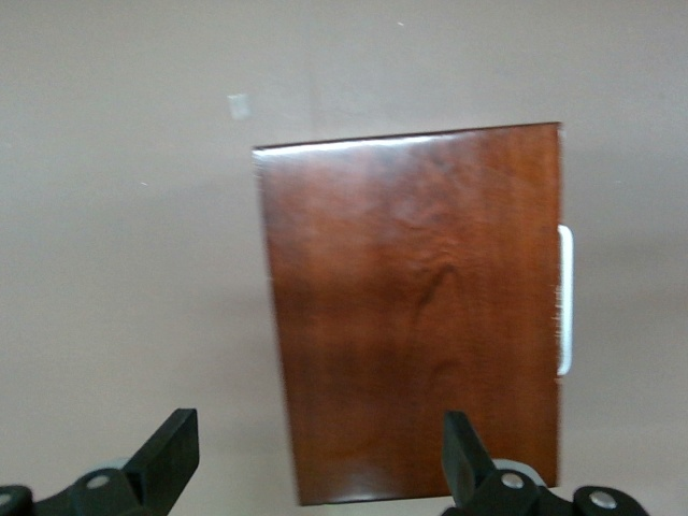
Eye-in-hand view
<question>Along the viewing direction, how far away is point 557,341? Measure in centimeters. Digits only.</question>
<answer>37.3</answer>
<question>how far between point 557,341 and point 298,288
Measure in centimeters. Digits only.</question>
<answer>23.7</answer>
<question>Estimate depth: point 20,181. Measure in centimeters. Digits only.</question>
<answer>55.6</answer>
